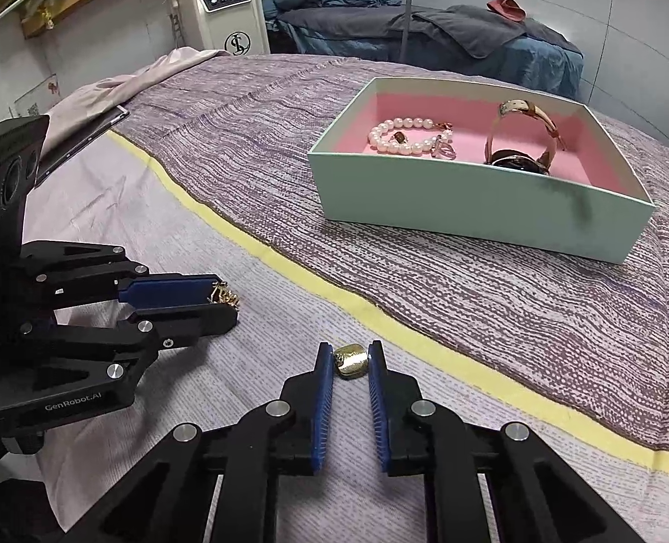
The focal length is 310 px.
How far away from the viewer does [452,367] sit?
0.119 metres

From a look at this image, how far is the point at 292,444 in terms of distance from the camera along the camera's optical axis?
0.070 m

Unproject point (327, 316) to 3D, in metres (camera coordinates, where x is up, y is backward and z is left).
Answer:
(-0.022, -0.147, 0.003)

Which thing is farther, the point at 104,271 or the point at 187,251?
the point at 187,251

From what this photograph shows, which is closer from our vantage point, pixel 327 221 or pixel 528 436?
pixel 528 436

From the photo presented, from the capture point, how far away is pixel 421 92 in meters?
0.232

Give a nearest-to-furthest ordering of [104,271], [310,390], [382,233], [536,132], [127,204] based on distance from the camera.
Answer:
[310,390] → [104,271] → [382,233] → [536,132] → [127,204]

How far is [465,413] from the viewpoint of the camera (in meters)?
0.105

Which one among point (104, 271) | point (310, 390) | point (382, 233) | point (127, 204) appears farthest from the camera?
point (127, 204)

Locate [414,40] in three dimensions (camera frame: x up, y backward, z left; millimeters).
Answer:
(663, -669, -217)

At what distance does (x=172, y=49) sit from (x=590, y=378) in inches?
78.73

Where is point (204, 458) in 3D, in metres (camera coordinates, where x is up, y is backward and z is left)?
(-0.048, -0.063, 0.034)

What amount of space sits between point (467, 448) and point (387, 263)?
0.368ft

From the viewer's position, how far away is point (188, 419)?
118 mm

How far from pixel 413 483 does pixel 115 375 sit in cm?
11.7

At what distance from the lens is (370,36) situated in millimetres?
858

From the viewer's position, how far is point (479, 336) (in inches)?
4.92

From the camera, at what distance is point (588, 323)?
11.2cm

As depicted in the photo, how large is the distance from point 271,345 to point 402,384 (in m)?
0.071

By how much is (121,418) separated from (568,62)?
120.8 centimetres

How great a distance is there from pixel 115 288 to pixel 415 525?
0.180 m

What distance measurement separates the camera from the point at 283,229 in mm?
196

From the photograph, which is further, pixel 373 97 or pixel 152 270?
pixel 373 97
